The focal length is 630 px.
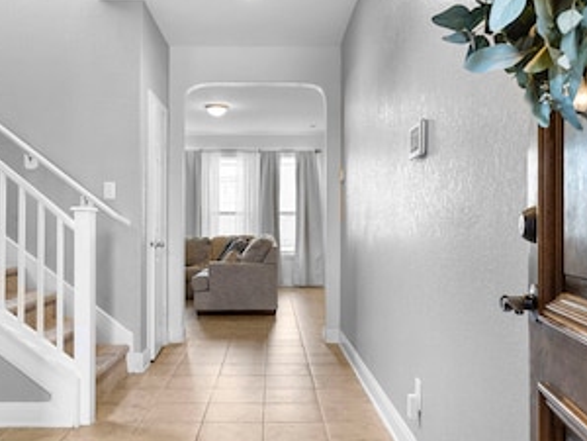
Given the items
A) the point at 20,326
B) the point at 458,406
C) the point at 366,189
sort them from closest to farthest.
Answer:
the point at 458,406 < the point at 20,326 < the point at 366,189

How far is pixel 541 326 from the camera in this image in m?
0.94

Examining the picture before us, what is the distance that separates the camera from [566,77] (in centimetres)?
71

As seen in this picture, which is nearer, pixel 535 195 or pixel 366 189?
pixel 535 195

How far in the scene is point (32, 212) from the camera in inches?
165

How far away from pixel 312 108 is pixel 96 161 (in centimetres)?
441

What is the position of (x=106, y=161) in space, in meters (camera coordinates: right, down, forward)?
(-1.26, -0.39, 4.19)

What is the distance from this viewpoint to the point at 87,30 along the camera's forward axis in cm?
419

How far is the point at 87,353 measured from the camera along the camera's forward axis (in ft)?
9.92

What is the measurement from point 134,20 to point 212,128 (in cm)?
567

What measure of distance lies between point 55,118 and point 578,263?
3974 millimetres

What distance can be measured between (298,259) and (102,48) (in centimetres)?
677

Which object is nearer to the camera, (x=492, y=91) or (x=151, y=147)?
(x=492, y=91)

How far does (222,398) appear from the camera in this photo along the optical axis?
3536 millimetres

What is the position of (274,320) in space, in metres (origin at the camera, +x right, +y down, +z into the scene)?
(-0.21, 1.07, 6.74)

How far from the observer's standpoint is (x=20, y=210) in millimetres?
3199

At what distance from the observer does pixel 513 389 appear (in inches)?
59.8

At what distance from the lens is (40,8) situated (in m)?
4.19

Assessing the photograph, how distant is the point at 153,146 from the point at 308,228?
600 cm

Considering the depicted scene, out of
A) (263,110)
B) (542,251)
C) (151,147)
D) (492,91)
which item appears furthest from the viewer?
(263,110)

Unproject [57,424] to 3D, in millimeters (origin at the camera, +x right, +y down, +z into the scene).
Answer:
(-1152, 992, 3018)

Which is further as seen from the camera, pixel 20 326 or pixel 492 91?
pixel 20 326

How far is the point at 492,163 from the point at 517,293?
34cm
